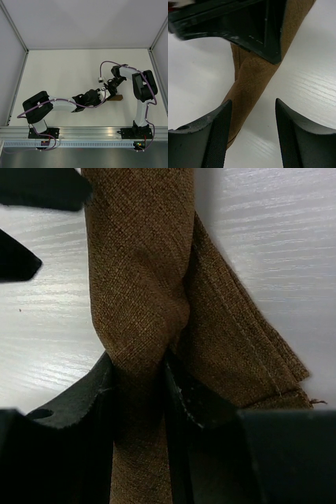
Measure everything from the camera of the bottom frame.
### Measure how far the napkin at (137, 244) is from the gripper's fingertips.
About 5.9 cm

